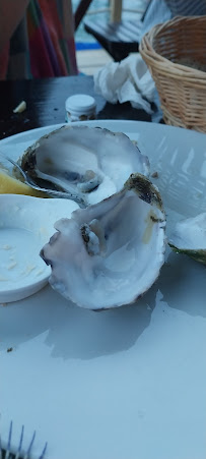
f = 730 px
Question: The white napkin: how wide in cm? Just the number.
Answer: 10.2

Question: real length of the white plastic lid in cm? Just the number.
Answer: 4.5

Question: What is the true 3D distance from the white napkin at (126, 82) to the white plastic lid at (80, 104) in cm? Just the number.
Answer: 16.2

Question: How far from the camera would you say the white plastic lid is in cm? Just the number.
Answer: 106.6

